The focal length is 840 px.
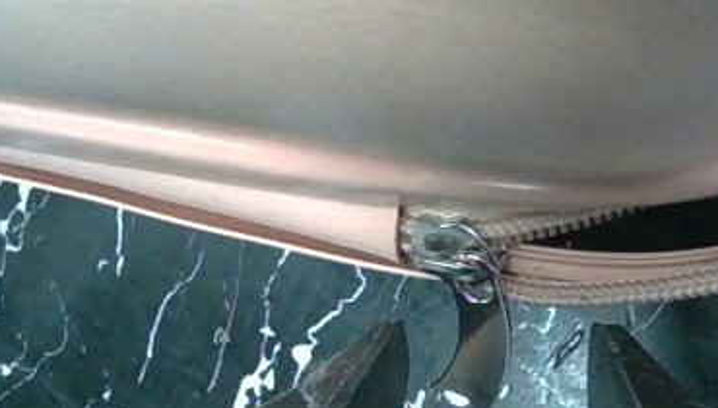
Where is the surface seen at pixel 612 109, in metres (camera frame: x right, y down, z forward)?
(0.031, -0.011, 0.099)

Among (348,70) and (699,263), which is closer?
(348,70)

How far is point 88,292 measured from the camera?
0.328 metres

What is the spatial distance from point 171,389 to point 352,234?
185 mm

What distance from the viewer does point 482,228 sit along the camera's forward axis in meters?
0.134

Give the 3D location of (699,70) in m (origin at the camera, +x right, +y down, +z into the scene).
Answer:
(0.038, -0.015, 0.089)

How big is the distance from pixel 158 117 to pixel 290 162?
20 mm

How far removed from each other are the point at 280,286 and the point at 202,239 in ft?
0.113

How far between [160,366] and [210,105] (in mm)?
206

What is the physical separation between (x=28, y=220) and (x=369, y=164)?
9.83 inches

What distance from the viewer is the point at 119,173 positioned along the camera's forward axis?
0.157m

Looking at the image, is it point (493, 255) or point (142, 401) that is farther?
point (142, 401)

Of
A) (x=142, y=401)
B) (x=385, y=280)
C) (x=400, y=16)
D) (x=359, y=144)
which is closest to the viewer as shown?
(x=400, y=16)

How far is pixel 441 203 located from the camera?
0.432ft

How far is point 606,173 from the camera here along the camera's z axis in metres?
0.113

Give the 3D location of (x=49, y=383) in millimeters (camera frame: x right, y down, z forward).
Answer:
(-111, 67, 336)

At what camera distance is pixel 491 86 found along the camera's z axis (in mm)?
100

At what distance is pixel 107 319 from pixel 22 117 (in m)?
0.189

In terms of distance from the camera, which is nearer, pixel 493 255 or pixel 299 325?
pixel 493 255

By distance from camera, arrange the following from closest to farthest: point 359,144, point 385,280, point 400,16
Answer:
point 400,16, point 359,144, point 385,280

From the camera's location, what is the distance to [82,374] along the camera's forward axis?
0.329m

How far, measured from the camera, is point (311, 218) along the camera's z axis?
148mm

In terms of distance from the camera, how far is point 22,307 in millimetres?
344
